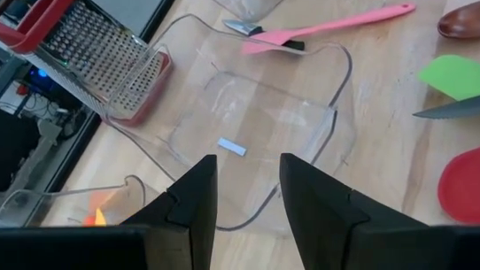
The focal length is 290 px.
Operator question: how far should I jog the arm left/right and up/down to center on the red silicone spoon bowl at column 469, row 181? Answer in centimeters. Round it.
right: 17, down: 6
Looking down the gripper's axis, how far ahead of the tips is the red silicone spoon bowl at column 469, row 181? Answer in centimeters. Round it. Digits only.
8
